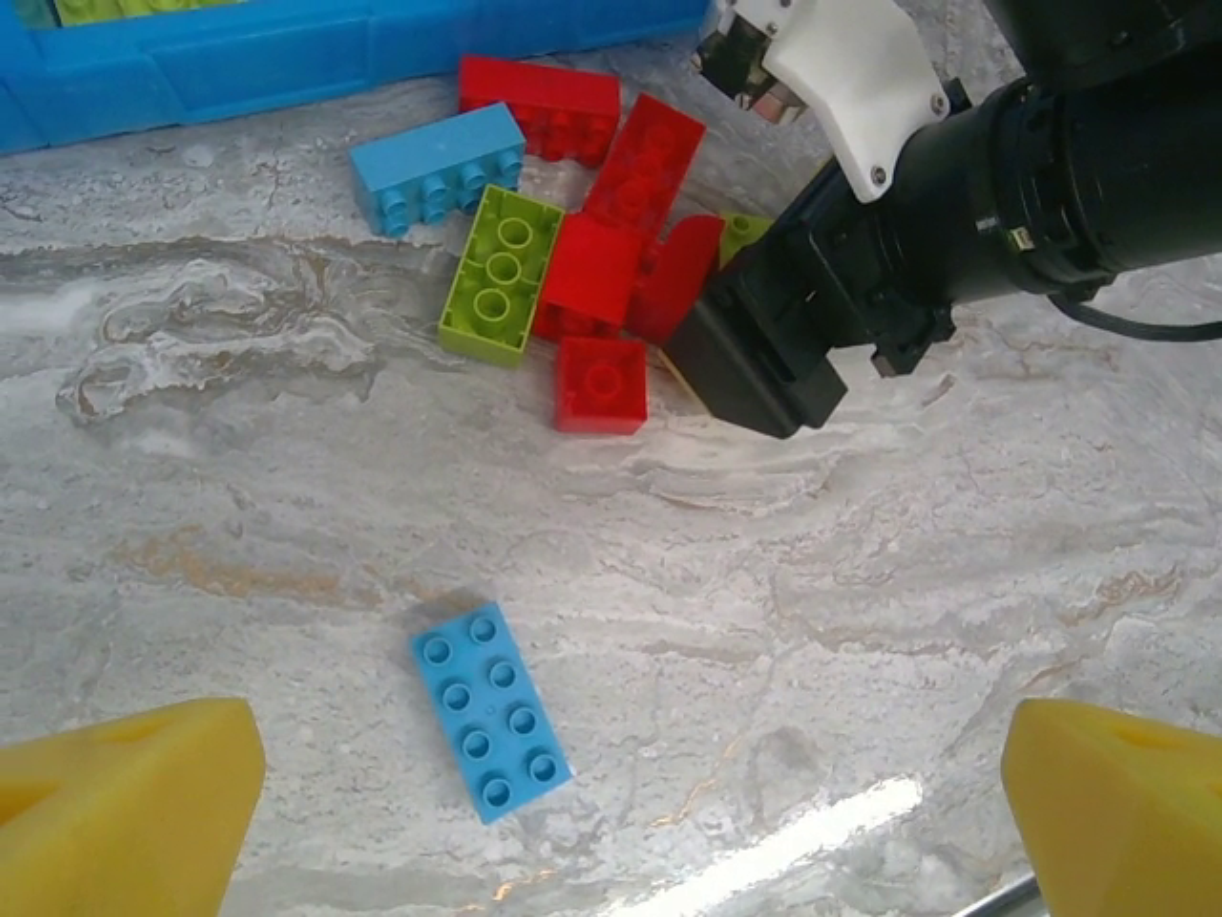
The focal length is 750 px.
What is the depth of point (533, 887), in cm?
25.0
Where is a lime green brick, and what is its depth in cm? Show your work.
Position in the image: (493, 295)
Edge pixels: (475, 355), (527, 199)
Apparent size = √((527 − 475)² + (355 − 199)²) = 164 px
True size ≈ 6.6 cm
Distance = focal length × true size ÷ apparent size = 750 × 6.6 ÷ 164 = 30.2 cm
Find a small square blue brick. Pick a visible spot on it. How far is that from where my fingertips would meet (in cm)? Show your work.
Where the fingertips would meet: pixel (630, 741), depth ≈ 9.3 cm
Small square blue brick: pixel (468, 660), depth ≈ 24.6 cm
Forward = object depth − fingertip depth = 24.6 − 9.3 = 15.3 cm
Right of the fingertips ≈ -5.1 cm
Down from the fingertips ≈ 3.1 cm
Distance = √(forward² + right² + down²) = √(15.3² + (-5.1)² + 3.1²) = 16.4 cm
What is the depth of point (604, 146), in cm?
31.4
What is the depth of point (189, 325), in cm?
27.0
